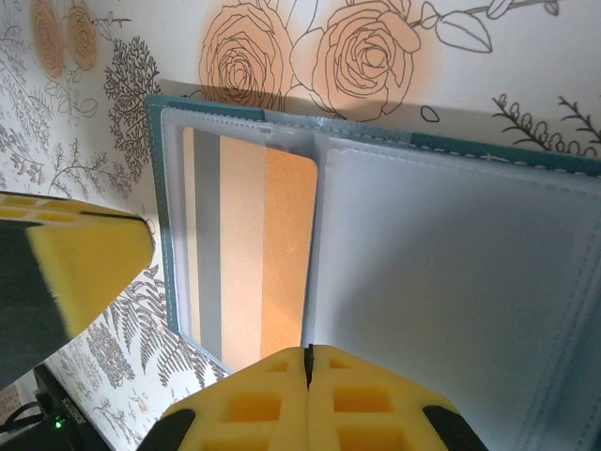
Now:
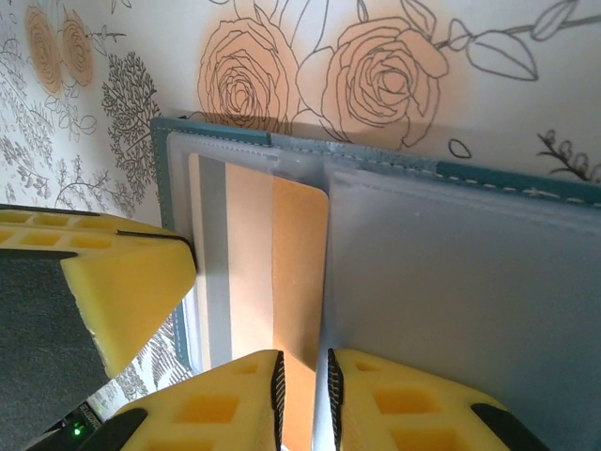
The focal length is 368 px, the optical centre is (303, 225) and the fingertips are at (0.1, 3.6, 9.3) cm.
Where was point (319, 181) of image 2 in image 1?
[309, 151]
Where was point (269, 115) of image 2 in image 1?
[264, 91]
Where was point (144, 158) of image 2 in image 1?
[143, 138]
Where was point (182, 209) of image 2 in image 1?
[175, 182]
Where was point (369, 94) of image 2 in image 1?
[354, 69]
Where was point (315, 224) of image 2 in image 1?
[304, 191]
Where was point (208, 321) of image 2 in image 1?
[198, 288]
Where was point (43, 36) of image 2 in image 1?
[48, 22]
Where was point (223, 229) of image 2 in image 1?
[218, 198]
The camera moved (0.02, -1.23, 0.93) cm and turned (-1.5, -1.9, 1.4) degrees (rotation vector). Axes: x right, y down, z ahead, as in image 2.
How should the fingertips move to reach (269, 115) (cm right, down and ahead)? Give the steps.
Same point in image 1: (264, 91)
Lens distortion: small
With the camera's turn undone = (264, 91) rotated by (1.5, 1.9, -1.4) degrees = (273, 81)
Disparity in y = 81 − 115 = -34 px
Pixels from centre = 81 − 225 = -144 px
Depth = (focal length × move down − pixels from centre × move ahead) / disparity = (368 × (-1.23) − (-144) × 0.93) / (-34) = (-452.64 − (-133.92)) / (-34) = -318.72 / (-34) = 9.4 cm
Right of the camera = (x − centre x) × depth / focal length = (269 − 303) × 9.4 / 368 = -0.9 cm
Down from the camera = (y − centre y) × depth / focal length = (115 − 225) × 9.4 / 368 = -2.8 cm
Offset = (right, down, depth) − fingertips = (-0.9, -2.8, 9.4) − (0.1, 3.6, 9.3) = (-1.0, -6.4, 0.1) cm
Would closing now pinch that exact spot? no
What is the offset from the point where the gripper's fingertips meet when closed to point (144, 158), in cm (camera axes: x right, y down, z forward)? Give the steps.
Same point in image 1: (143, 138)
Lens distortion: small
With the camera's turn undone = (143, 138) rotated by (1.5, 1.9, -1.4) degrees = (154, 133)
Disparity in y = 133 − 158 = -25 px
Pixels from centre = 133 − 225 = -92 px
Depth = (focal length × move down − pixels from centre × move ahead) / disparity = (368 × (-1.23) − (-92) × 0.93) / (-25) = (-452.64 − (-85.56)) / (-25) = -367.08 / (-25) = 14.7 cm
Right of the camera = (x − centre x) × depth / focal length = (144 − 303) × 14.7 / 368 = -6.4 cm
Down from the camera = (y − centre y) × depth / focal length = (158 − 225) × 14.7 / 368 = -2.7 cm
Offset = (right, down, depth) − fingertips = (-6.4, -2.7, 14.7) − (0.1, 3.6, 9.3) = (-6.5, -6.3, 5.4) cm
Would closing now pinch that exact spot? no
